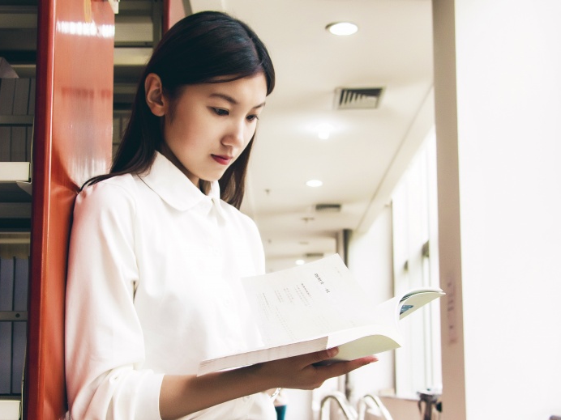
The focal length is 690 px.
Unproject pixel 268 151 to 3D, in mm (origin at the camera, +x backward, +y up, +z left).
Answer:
(-5816, 490, 99)

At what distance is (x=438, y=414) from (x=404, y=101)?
2.08m

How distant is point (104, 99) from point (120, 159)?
176 millimetres

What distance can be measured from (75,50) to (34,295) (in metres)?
0.40

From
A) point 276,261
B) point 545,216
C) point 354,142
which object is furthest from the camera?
point 276,261

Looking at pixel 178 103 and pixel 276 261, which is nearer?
pixel 178 103

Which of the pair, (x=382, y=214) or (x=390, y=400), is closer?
(x=390, y=400)

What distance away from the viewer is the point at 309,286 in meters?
1.07

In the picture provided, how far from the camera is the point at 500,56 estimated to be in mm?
2846

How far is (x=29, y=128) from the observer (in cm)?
106

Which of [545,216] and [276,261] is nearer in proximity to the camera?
[545,216]

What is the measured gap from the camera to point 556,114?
2.78m

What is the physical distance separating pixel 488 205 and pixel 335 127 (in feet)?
8.44

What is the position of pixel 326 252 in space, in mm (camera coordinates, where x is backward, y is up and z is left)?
(-11578, -705, -766)

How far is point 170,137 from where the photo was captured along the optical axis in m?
1.13

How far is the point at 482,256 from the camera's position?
2.75m

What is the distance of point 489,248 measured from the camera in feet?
9.00

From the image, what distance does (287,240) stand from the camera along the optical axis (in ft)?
33.6

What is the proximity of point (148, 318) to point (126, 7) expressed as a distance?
4.42 feet

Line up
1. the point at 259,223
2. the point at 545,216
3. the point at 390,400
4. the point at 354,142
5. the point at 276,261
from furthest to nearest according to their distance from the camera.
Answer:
the point at 276,261, the point at 259,223, the point at 354,142, the point at 390,400, the point at 545,216

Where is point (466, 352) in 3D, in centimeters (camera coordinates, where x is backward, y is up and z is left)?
(-270, -56, -73)

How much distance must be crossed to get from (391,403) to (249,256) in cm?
361

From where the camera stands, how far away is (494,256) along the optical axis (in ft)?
8.98
